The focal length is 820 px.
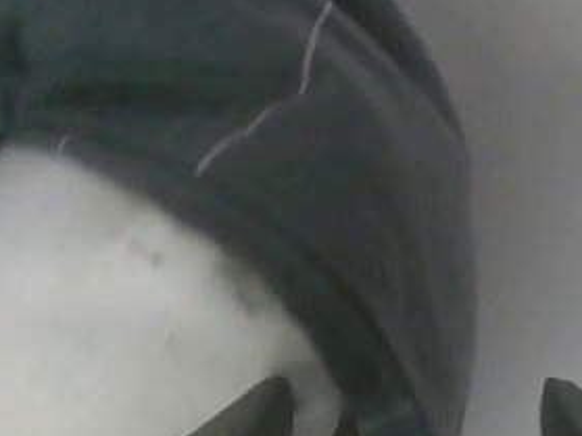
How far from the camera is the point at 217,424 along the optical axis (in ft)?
0.39

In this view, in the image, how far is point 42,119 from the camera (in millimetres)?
162

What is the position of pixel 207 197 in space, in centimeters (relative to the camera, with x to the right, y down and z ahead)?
(-1.3, -0.3, 14.4)

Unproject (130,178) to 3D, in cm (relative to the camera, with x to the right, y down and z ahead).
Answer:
(-2.7, -0.7, 15.0)

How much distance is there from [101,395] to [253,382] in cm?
2.8

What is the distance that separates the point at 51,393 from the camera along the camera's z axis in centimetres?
15.5

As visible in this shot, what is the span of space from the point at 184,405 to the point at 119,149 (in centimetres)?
4.7

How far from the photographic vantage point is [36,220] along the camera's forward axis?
161mm

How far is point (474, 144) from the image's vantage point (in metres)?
0.32

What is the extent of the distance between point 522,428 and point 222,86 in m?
0.23

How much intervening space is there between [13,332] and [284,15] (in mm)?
81

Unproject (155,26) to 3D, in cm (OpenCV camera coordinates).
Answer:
(-2.5, -3.6, 16.4)

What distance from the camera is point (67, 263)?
0.16 metres

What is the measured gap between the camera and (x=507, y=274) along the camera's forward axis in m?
0.32

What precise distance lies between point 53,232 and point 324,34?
2.60 inches

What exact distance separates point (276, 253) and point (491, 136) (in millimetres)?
197

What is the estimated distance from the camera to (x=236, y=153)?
0.15 metres

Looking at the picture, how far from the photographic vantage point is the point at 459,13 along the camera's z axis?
0.32 m
